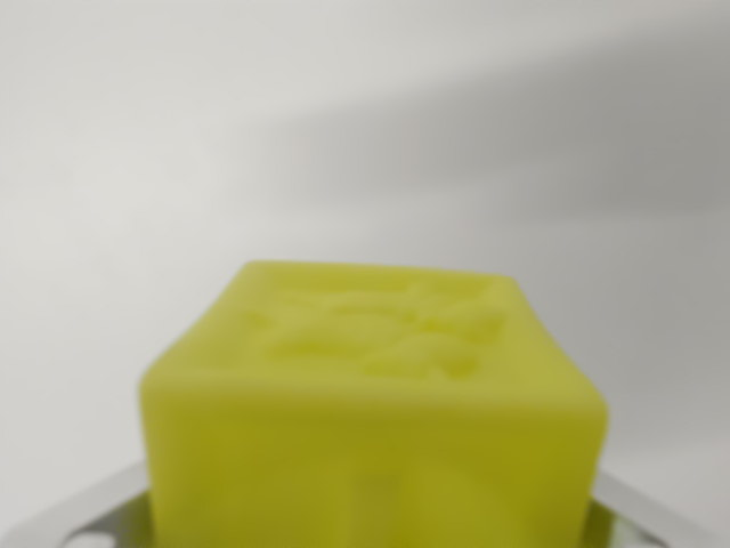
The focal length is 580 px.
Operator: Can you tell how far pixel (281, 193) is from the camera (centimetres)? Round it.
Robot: 27 cm
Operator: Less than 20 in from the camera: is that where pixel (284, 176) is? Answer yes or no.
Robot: Yes
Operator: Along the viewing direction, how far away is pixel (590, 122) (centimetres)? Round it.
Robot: 26 cm
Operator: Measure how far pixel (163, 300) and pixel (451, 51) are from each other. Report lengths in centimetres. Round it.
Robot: 18 cm
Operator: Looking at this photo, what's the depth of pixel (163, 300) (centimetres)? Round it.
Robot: 29 cm
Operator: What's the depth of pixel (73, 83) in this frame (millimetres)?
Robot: 261 mm
